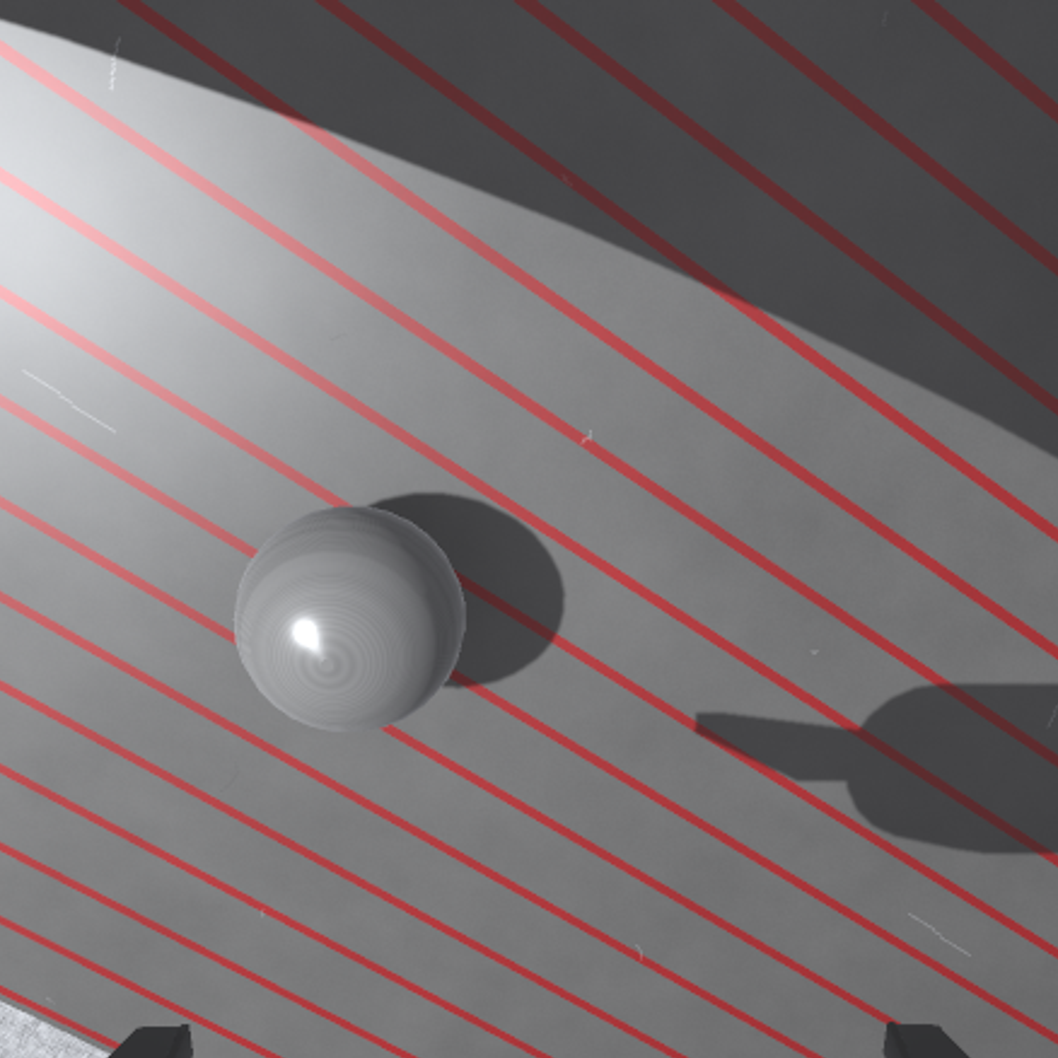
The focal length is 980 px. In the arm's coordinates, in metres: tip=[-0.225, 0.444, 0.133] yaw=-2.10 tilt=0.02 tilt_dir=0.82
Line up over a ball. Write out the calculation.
Ball: pixel (349, 619)
Spot straight below the gripper: (548, 653)
Offset right in the image ≈ -0.044 m
Offset up in the image ≈ 0.032 m
Image right, in the arm's axes = (cos(yaw), sin(yaw)) = (cos(-2.10), sin(-2.10)) = (-0.505, -0.863)
Image up, in the arm's axes = (-sin(yaw), cos(yaw)) = (0.863, -0.505)
Move = offset right * image right + offset up * image up = -0.044 * (-0.505, -0.863) + 0.032 * (0.863, -0.505) = (0.050, 0.022) m
New position = tip + move = (-0.225, 0.444) + (0.050, 0.022) = (-0.175, 0.466) m
Distance to move = sqrt(0.050^2 + 0.022^2) = 0.055 m
Lined up before moving (within 0.02 m)? 0.055 >= 0.02, so no
